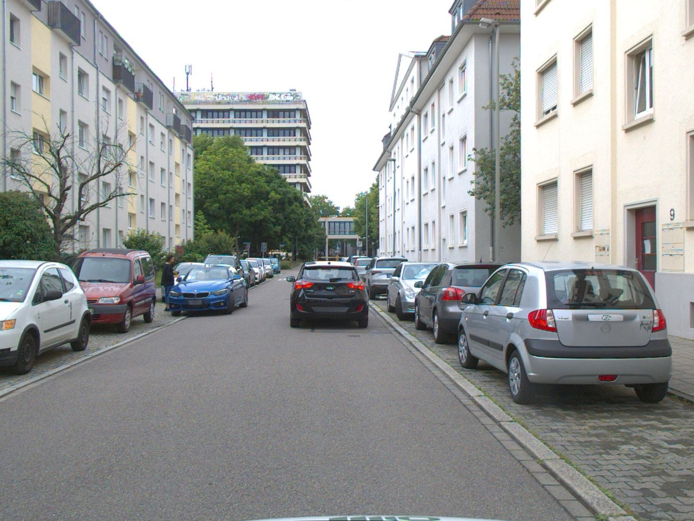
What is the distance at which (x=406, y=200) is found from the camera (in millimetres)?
48699

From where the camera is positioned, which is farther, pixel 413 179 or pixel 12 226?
pixel 413 179

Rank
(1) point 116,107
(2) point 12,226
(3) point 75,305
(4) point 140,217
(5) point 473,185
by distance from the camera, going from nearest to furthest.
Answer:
(3) point 75,305, (2) point 12,226, (5) point 473,185, (1) point 116,107, (4) point 140,217

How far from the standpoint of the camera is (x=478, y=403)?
761cm

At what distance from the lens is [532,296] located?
24.7ft

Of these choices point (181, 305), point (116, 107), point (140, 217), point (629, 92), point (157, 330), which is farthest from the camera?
point (140, 217)

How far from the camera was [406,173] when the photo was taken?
159 ft

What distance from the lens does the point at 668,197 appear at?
12582 millimetres

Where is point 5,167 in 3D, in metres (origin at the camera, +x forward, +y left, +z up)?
(29.18, 14.22, 3.68)

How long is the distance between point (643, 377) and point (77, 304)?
895cm

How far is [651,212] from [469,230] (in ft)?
50.8

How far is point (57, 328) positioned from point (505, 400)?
276 inches

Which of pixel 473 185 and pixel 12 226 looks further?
pixel 473 185

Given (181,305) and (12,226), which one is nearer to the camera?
(181,305)

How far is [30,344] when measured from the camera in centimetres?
993

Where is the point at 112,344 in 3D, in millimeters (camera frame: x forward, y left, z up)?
(13621, 4555, -1548)

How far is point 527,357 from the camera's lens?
736 centimetres

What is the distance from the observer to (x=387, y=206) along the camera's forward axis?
63.7 metres

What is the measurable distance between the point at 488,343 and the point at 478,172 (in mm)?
18022

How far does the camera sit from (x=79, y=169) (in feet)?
125

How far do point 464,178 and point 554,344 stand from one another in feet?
76.9

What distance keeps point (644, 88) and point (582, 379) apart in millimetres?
9309

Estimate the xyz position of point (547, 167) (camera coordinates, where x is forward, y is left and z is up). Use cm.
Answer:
(1919, -549, 243)
